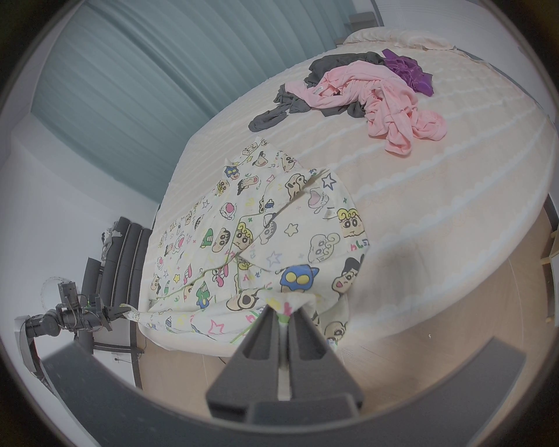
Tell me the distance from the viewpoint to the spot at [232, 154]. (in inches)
About 18.3 inches
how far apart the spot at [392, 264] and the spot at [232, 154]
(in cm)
About 51.2 centimeters
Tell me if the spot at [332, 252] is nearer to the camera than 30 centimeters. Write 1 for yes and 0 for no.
1
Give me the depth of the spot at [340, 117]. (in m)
About 0.291 meters
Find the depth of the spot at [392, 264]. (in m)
About 0.146 meters
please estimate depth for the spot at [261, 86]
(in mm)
About 799 millimeters
